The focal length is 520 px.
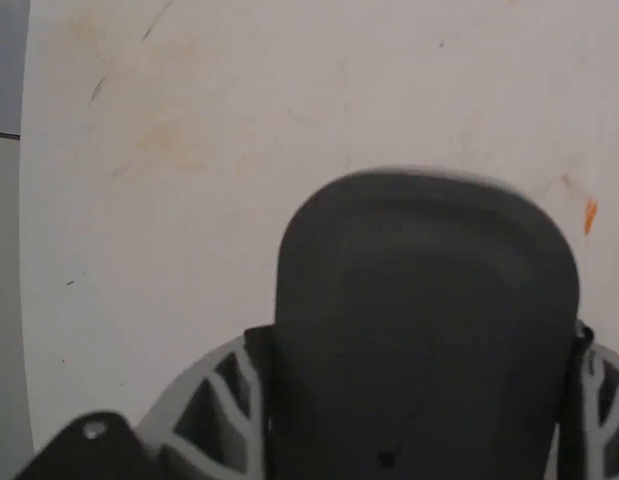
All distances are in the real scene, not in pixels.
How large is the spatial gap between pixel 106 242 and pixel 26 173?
0.053m

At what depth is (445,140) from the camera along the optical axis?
0.438 feet

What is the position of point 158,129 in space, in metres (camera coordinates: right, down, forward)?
(-0.052, -0.037, 0.180)

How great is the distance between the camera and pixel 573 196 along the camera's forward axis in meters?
0.119

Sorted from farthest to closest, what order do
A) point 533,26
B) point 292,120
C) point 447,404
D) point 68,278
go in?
1. point 68,278
2. point 292,120
3. point 533,26
4. point 447,404

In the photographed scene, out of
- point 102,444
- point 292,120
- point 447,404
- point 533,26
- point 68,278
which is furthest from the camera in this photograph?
point 68,278

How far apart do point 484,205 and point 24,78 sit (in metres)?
0.201

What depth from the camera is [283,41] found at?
0.153 meters

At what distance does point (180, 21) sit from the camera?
171 millimetres

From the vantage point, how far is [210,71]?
16.7 cm

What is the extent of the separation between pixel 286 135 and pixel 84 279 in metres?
0.105

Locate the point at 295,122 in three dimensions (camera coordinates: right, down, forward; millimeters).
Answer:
(-5, -35, 155)

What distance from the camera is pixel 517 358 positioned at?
91 mm

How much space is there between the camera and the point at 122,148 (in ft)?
0.622

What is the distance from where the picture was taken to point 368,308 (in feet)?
0.315

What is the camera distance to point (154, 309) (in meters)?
0.193

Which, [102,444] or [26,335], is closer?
[102,444]

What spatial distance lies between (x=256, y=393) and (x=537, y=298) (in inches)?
2.15

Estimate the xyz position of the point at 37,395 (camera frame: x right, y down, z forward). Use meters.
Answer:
(-0.121, 0.069, 0.236)

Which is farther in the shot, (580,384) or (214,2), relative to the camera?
(214,2)

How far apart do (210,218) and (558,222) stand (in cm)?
10.9

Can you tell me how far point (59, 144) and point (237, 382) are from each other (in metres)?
0.144

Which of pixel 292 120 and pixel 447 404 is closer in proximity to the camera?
pixel 447 404
